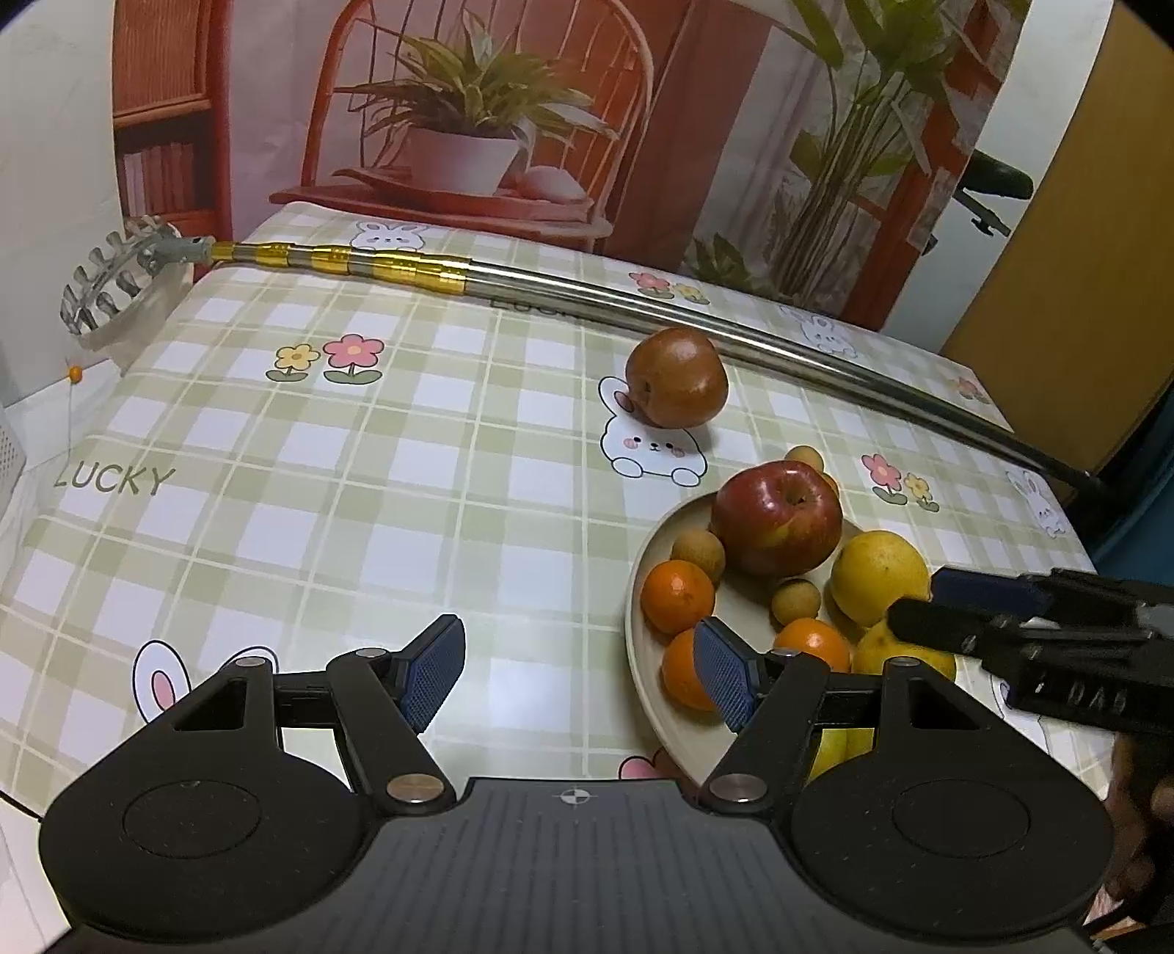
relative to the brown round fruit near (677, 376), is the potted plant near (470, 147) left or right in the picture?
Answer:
left
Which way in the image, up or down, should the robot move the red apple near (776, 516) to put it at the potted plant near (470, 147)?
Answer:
up
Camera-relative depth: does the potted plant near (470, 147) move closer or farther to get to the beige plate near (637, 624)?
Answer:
closer
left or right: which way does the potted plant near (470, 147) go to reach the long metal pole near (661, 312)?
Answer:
right
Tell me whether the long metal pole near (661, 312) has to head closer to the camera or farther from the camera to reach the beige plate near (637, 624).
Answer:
closer
